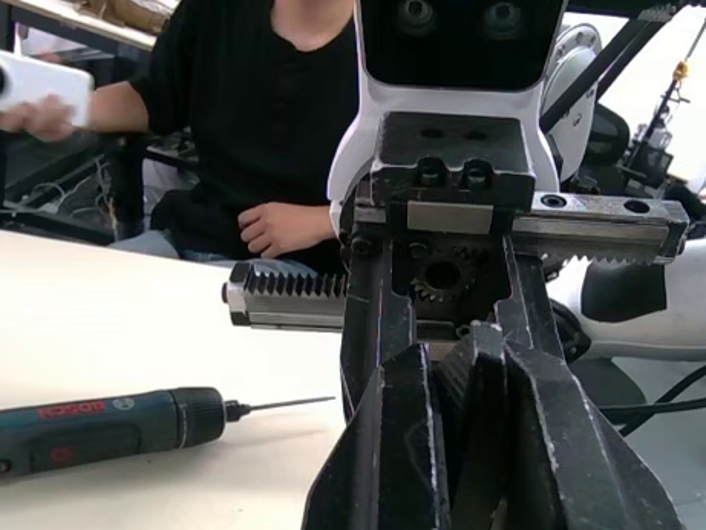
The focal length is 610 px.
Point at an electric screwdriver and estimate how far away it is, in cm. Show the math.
Location: (63, 434)
Edges: (122, 397), (130, 454)
Span in pixels = √((130 − 122)² + (454 − 397)²) = 58 px
Actual span ≈ 3.4 cm
Depth = focal length × actual span / span in pixels = 610 × 3.4 / 58 = 35.8 cm
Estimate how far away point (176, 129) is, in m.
0.99
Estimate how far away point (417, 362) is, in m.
0.08
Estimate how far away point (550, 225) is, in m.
0.14
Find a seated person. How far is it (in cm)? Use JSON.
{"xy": [232, 81], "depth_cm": 93.5}
